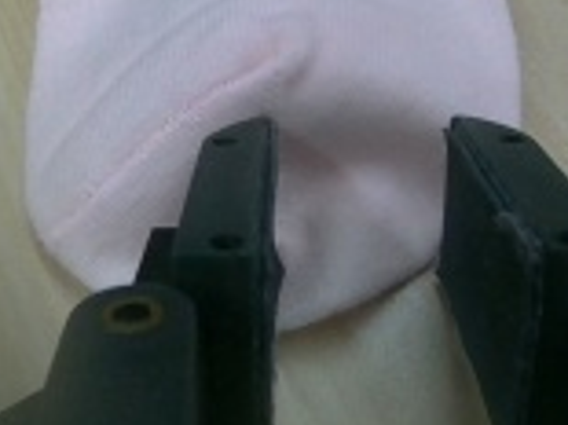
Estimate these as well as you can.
Input: What's the z-distance of the spot at pixel column 89, row 265 from the camera? Answer in a sentence.
Output: The distance between the lens and the spot at pixel column 89, row 265 is 10.6cm.
Input: Is it the spot at pixel column 45, row 163 or the spot at pixel column 115, row 210 that's farther from the camera? Answer in a sentence.
Output: Of the spot at pixel column 45, row 163 and the spot at pixel column 115, row 210, the one farther from the camera is the spot at pixel column 45, row 163.
Input: What's the z-distance of the spot at pixel column 338, row 203 from the camera? Answer in a sentence.
Output: The camera depth at the spot at pixel column 338, row 203 is 10.0cm.
Input: Quick one: depth of the spot at pixel column 16, row 327? Answer in a sentence.
Output: The camera depth at the spot at pixel column 16, row 327 is 11.6cm.
Input: Measure how far the spot at pixel column 16, row 327 and the spot at pixel column 338, row 203 are from each other. Answer in a sentence.
Output: In the real scene, the spot at pixel column 16, row 327 and the spot at pixel column 338, row 203 are separated by 5.1cm, point to point.
Input: does the spot at pixel column 353, row 108 exceed 5cm in distance from the camera
Output: yes
